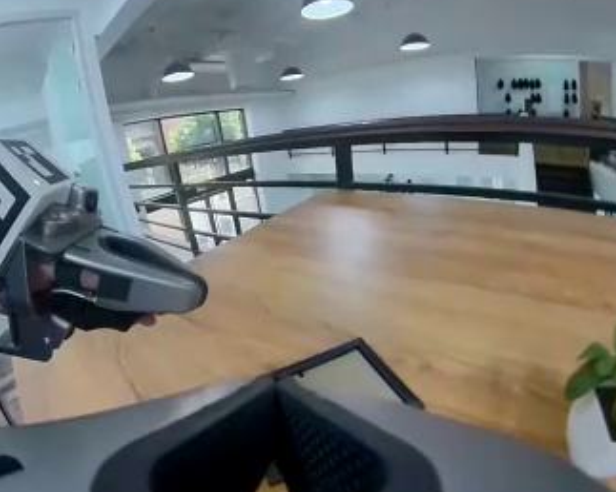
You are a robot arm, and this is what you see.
Q1. From this vantage point, how far off is the surface at (327, 248)?
A1. About 0.59 m.

Q2. What is the Euclidean distance between the surface at (407, 81) and the surface at (105, 12)?
A2. About 5.35 m.

Q3. i need the depth for the surface at (277, 340)
A3. About 0.36 m.

Q4. What's the depth to the surface at (105, 12)?
A4. About 1.54 m.

Q5. Now determine: the surface at (464, 18) or the surface at (319, 155), which is farther from the camera?
A5. The surface at (319, 155).

Q6. From the camera, how far is the surface at (407, 81)?
A6. About 5.23 m.

